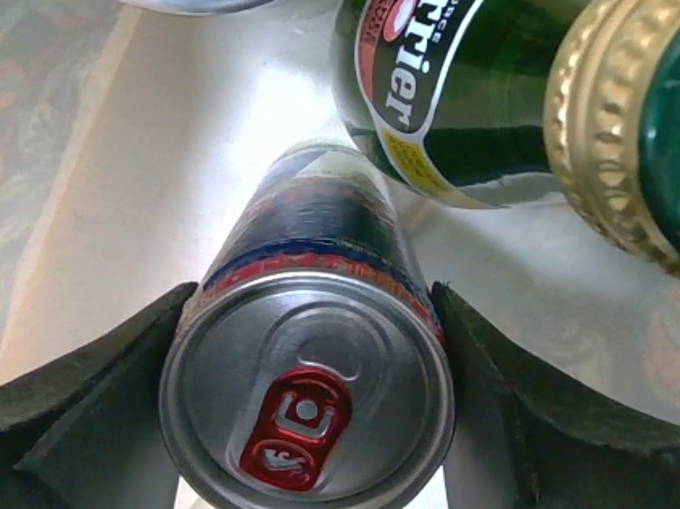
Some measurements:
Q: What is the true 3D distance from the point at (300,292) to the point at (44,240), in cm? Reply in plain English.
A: It comes to 16.3cm.
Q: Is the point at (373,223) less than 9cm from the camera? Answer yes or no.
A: No.
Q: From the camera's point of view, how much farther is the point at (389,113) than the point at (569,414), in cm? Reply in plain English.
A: 3.6cm more distance.
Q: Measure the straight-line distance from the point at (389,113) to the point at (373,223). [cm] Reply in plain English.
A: About 3.0cm apart.
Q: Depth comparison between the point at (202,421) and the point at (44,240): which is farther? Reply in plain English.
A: The point at (44,240) is farther.
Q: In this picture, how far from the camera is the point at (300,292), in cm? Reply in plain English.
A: The camera is 10.5cm from the point at (300,292).
